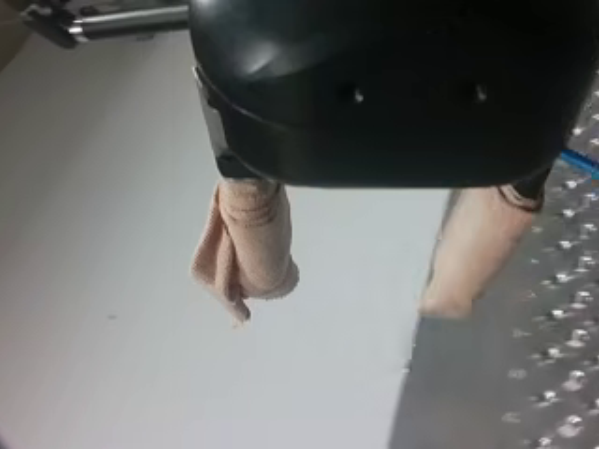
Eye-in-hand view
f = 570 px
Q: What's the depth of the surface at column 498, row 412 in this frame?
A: ~23.7 cm
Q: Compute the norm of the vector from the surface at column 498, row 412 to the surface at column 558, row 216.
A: ~11.2 cm
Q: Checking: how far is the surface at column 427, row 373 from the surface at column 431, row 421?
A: ~2.3 cm
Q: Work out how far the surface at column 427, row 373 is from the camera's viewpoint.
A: ~25.9 cm
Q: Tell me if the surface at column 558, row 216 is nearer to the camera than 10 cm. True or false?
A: false
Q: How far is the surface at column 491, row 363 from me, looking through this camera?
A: ~25.2 cm
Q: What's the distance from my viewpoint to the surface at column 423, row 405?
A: ~25.0 cm
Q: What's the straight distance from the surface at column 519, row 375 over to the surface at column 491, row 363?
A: ~1.3 cm
